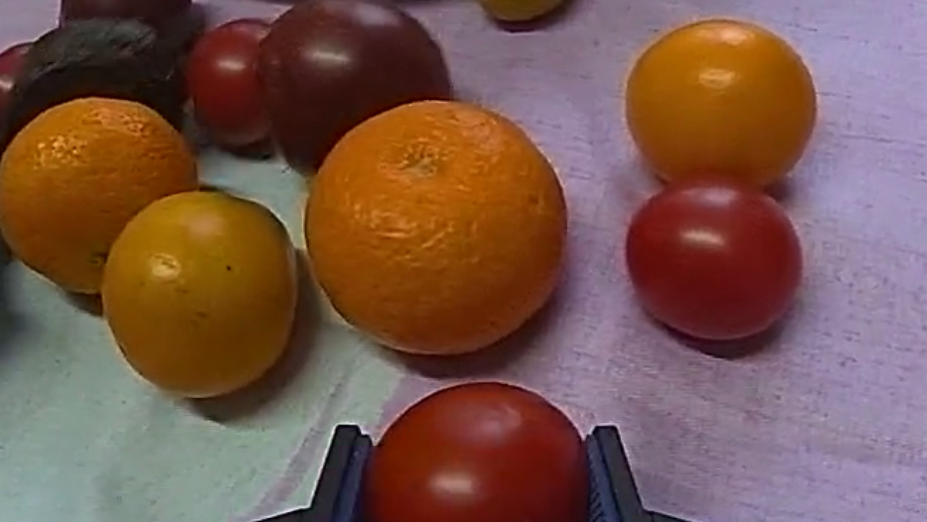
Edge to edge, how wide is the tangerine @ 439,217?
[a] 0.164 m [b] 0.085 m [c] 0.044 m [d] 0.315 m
[c] 0.044 m
